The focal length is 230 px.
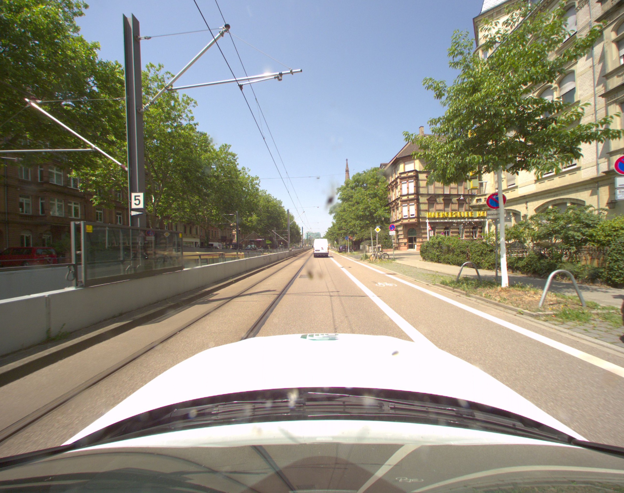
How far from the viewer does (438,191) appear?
126 ft

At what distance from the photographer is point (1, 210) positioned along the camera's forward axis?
23788mm

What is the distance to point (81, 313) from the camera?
164 inches

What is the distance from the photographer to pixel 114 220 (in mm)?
37039

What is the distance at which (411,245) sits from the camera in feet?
147

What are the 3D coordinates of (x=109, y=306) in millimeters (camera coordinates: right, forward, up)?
(-4185, 4719, -1231)

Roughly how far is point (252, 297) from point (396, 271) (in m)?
9.05

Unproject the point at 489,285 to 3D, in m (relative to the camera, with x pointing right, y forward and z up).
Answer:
(5.26, 7.09, -1.22)

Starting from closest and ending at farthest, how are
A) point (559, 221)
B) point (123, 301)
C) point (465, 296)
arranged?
1. point (123, 301)
2. point (465, 296)
3. point (559, 221)

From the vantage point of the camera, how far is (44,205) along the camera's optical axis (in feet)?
91.7

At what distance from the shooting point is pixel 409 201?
37.7 m

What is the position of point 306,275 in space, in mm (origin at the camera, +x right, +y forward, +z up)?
(-530, 12443, -1587)

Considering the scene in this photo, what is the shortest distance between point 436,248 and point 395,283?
956 centimetres

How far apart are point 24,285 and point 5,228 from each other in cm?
2478

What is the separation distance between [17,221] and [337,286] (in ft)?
120

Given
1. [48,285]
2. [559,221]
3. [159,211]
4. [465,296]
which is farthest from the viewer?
[159,211]

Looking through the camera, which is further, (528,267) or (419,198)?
(419,198)

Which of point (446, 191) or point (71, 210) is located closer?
point (71, 210)

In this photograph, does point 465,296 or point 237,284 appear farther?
point 237,284

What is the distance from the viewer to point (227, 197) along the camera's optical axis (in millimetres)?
40625

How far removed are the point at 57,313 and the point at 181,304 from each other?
2.60 metres

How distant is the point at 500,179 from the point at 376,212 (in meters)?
15.2

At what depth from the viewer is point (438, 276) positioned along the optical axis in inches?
414
